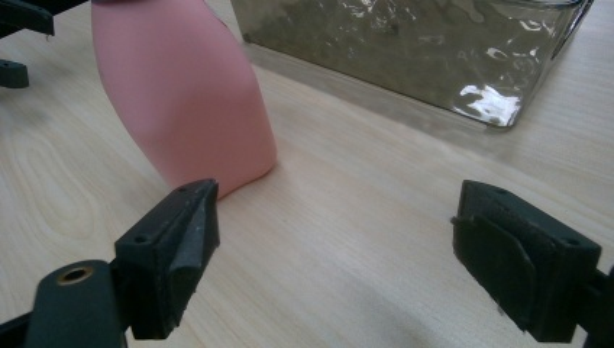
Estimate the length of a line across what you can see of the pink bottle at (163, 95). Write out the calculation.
Physical span ~ 6.2 cm
Opposite edges: (121, 118), (242, 53)
Span in the image = sqrt((242 - 121)**2 + (118 - 53)**2) = 137 px
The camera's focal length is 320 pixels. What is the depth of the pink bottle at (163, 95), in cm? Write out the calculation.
Distance = focal length * physical span / span in the image = 320 * 6.2 / 137 = 14.5 cm
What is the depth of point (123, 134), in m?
0.25
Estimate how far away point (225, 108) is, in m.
0.15
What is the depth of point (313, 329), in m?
0.14
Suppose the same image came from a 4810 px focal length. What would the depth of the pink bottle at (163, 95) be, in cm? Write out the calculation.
Distance = focal length * physical span / span in the image = 4810 * 6.2 / 137 = 217.7 cm
